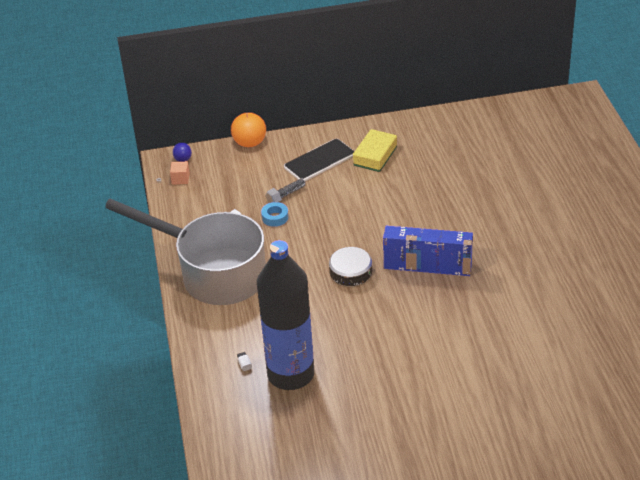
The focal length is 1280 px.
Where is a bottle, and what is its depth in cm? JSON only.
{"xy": [285, 320], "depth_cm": 220.0}
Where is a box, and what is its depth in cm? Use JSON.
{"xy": [427, 250], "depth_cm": 249.2}
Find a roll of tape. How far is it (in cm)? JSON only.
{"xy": [274, 209], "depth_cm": 268.5}
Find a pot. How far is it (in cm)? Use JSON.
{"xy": [212, 251], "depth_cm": 260.4}
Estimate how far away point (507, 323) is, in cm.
241.8
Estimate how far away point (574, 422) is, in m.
2.232
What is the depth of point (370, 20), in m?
2.997
